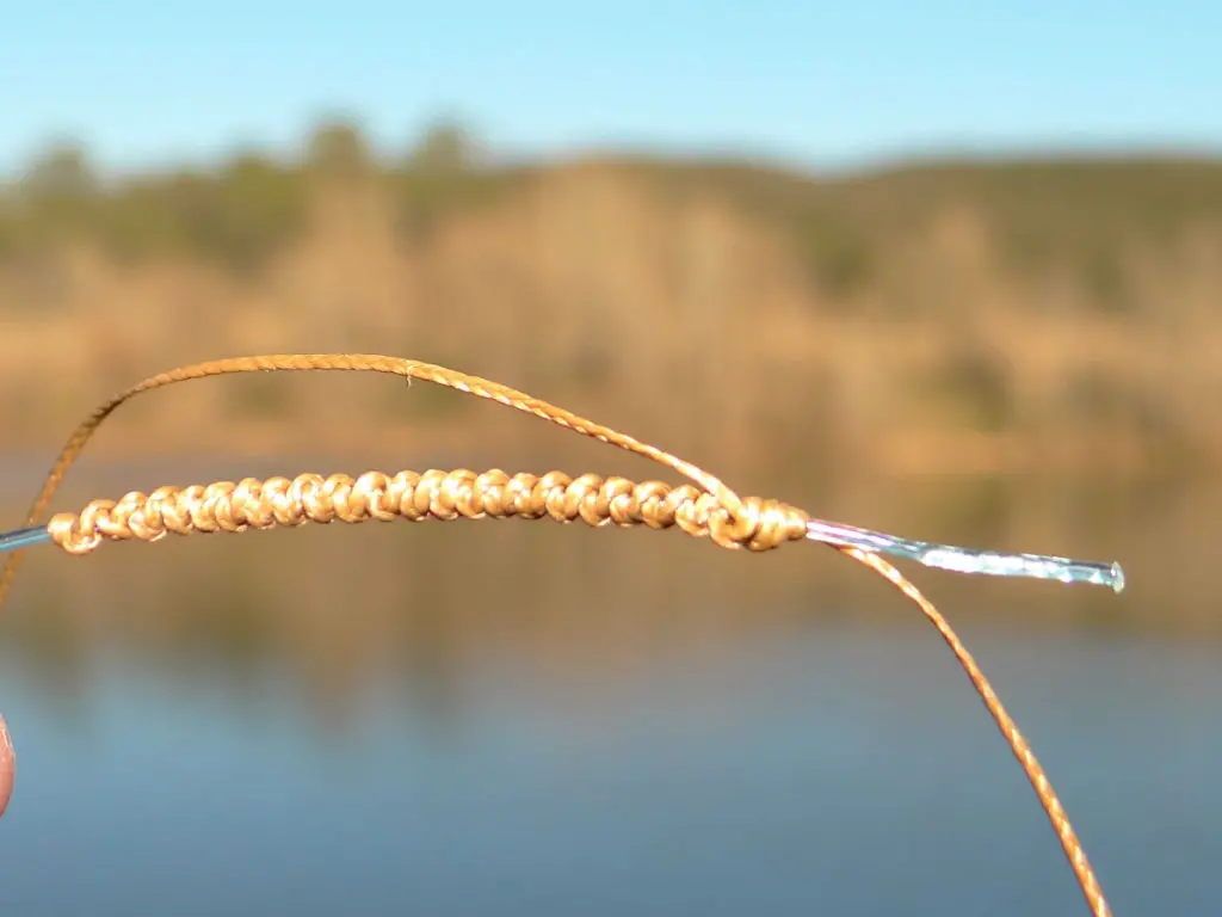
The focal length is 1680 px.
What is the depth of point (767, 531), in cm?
5.6
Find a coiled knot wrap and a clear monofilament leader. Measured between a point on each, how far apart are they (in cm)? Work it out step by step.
Coiled knot wrap: pixel (433, 505), depth ~ 5.7 cm
Clear monofilament leader: pixel (968, 557), depth ~ 5.2 cm
Gap in the image plane ~ 1.7 cm
Depth gap = 5.7 - 5.2 = 0.5 cm
Distance = sqrt(gap in the image plane**2 + depth gap**2) = sqrt(1.7**2 + 0.5**2) = 1.8 cm
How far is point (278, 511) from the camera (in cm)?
5.8
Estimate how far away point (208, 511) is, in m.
0.058
